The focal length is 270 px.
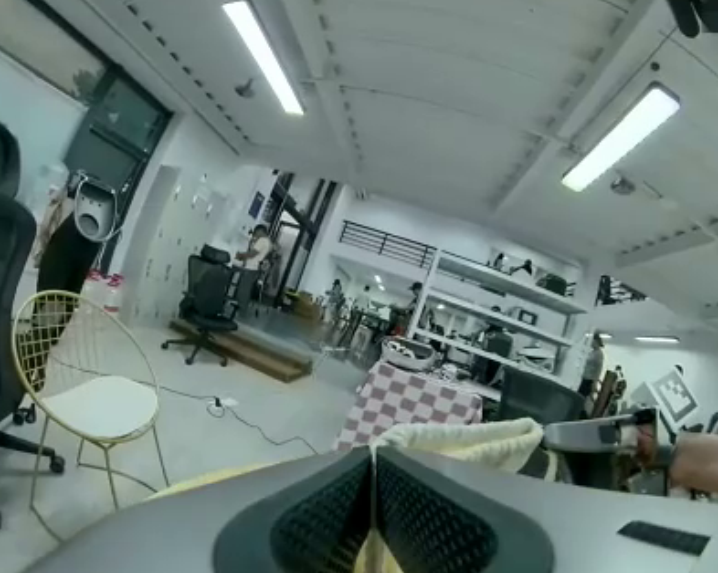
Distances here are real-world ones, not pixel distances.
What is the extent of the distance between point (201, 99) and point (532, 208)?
443.5 centimetres

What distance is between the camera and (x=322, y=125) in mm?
3133

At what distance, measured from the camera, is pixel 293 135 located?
11.739ft

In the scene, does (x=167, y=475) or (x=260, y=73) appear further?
(x=260, y=73)

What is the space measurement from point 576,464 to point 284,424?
6.847 feet

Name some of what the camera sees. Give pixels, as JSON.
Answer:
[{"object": "cream drawstring", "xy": [474, 442]}]

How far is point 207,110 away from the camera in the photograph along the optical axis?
3.107m

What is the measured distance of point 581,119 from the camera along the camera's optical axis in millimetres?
1486

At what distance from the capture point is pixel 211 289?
2.660 metres

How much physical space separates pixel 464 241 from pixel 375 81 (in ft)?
11.892

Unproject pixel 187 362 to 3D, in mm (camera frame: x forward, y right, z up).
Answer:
(2304, -1628, -687)

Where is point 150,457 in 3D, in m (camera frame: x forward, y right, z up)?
(1.024, -1.045, -0.817)

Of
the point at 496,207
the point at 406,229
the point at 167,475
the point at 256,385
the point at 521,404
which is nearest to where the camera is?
the point at 167,475

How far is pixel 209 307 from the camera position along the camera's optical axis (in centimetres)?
262.3

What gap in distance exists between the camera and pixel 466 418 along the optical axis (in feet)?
4.366

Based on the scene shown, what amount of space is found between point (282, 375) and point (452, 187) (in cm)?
319.8

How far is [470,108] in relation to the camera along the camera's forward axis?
83.16 inches

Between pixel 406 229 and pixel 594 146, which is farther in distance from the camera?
pixel 406 229
